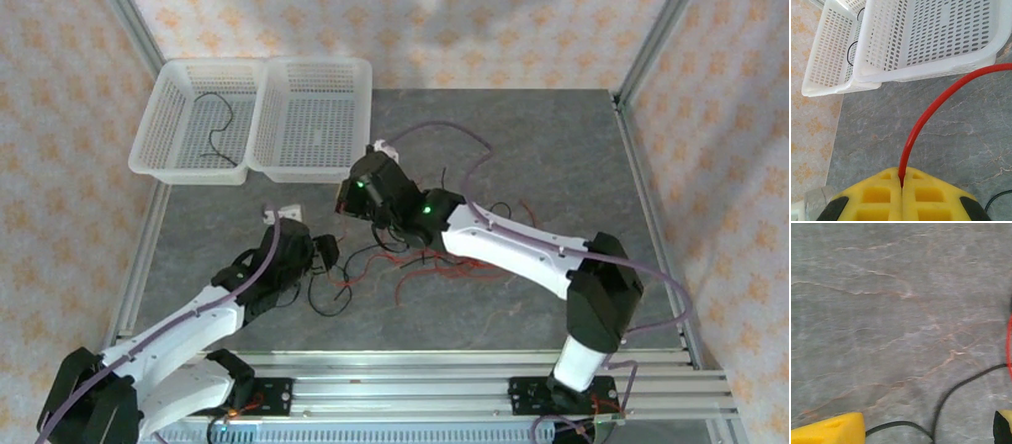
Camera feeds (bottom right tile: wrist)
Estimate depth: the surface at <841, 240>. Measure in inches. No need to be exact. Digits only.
8
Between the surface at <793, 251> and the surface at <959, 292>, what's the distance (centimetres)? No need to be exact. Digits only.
15
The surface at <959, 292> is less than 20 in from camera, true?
yep
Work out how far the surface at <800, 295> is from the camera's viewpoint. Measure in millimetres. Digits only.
189
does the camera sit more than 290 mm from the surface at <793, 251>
nope
